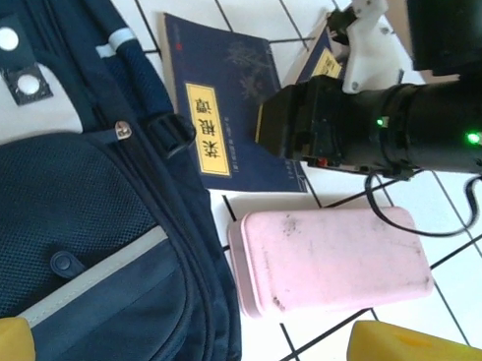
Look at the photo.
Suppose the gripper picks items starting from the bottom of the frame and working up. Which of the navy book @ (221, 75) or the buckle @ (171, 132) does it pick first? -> the buckle
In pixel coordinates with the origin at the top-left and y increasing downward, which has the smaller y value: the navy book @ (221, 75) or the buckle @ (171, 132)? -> the navy book
